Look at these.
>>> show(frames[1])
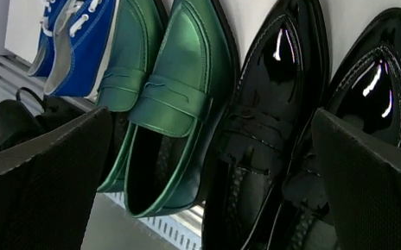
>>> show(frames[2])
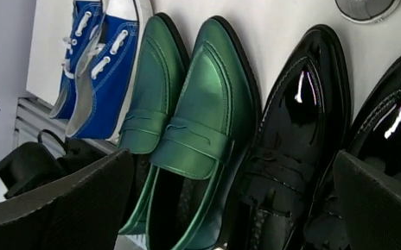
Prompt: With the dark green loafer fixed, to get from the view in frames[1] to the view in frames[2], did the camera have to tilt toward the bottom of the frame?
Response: no

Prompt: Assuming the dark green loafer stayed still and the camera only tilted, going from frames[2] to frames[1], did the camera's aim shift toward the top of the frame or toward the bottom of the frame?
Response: toward the bottom of the frame

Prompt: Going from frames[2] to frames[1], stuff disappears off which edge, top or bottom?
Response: top

